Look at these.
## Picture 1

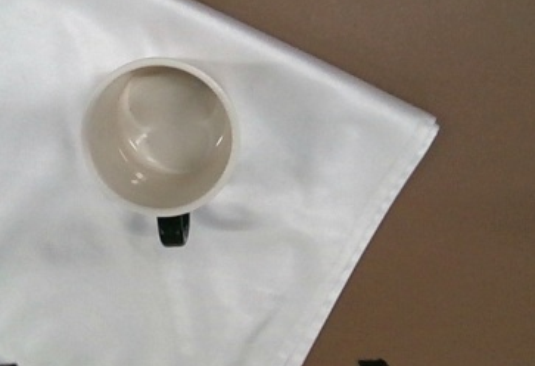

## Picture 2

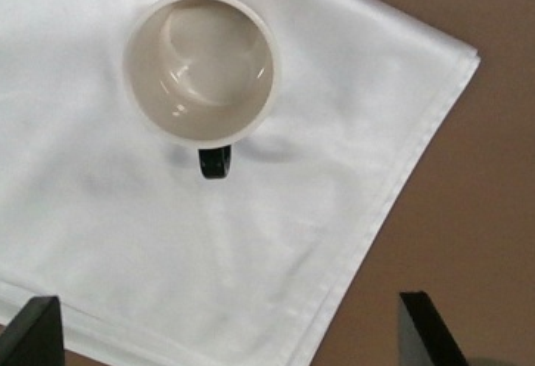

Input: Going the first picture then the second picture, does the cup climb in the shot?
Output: yes
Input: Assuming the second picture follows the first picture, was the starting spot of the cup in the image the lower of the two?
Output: yes
